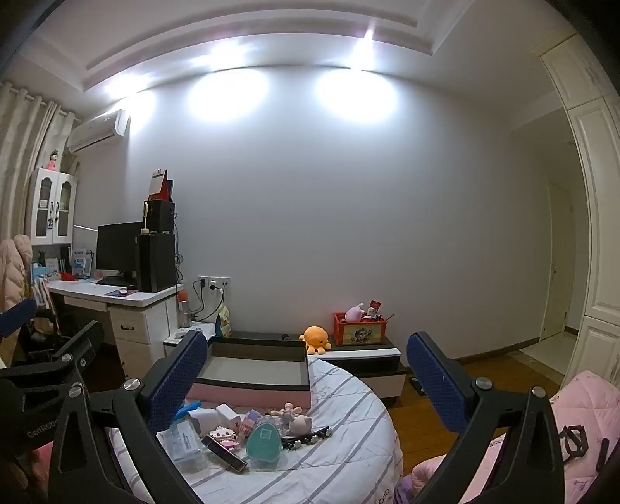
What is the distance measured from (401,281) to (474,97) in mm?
2093

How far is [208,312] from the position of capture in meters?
1.611

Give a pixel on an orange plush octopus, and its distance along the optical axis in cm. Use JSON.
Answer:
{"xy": [315, 337], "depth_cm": 136.7}

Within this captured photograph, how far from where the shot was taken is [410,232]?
5.357ft

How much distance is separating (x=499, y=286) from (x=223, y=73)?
10.343ft

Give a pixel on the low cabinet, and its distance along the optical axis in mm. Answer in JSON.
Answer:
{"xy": [372, 355], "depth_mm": 1318}

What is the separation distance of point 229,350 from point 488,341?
2.336 meters

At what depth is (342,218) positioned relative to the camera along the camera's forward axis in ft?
5.267

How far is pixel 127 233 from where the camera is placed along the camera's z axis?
1.387 metres

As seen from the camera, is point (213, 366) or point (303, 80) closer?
point (213, 366)

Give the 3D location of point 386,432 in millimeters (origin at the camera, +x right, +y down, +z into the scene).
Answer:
(148, 305, 342)

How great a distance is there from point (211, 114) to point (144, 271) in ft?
4.186

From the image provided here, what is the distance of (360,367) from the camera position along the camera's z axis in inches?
51.73

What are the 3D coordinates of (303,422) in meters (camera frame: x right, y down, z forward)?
(-0.005, 0.268, 0.346)

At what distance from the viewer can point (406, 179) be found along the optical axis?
1.598 metres

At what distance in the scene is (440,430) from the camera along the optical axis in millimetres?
1015

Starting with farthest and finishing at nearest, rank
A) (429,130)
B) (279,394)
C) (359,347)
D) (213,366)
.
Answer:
(429,130) → (359,347) → (213,366) → (279,394)

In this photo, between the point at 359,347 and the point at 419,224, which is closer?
the point at 359,347

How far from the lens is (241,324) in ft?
5.383
